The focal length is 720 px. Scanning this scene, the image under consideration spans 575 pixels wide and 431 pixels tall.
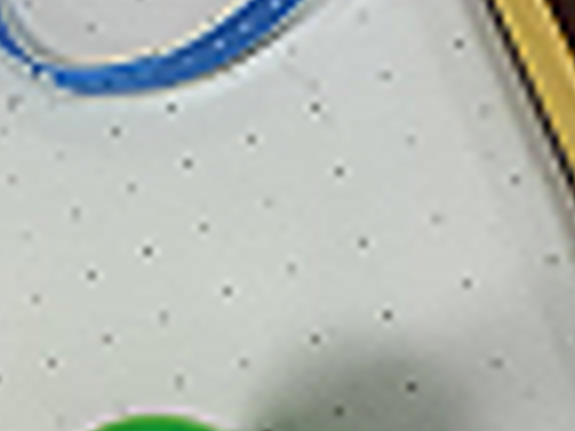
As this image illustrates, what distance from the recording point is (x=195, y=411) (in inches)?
9.62

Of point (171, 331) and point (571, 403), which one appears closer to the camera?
point (571, 403)

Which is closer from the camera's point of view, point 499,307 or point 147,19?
point 499,307

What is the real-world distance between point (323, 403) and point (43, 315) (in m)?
0.12

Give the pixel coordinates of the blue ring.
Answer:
[171,3]

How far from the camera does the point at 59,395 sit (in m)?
0.27

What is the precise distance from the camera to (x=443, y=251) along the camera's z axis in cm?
22.8

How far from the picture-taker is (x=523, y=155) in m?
0.23

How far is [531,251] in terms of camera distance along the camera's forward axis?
0.22 meters

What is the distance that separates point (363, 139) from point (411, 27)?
41 mm

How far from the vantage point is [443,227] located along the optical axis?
229mm

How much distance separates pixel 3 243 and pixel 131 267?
63 mm

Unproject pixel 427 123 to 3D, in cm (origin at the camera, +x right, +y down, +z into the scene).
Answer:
(4.5, -3.0, 23.9)

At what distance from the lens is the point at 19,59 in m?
0.29

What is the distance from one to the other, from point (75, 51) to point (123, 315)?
0.378ft

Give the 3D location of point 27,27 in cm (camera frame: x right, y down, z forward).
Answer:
(-11.2, -8.1, 31.3)

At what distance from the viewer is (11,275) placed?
286 mm

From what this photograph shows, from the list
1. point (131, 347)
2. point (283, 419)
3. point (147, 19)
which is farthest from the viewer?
point (147, 19)
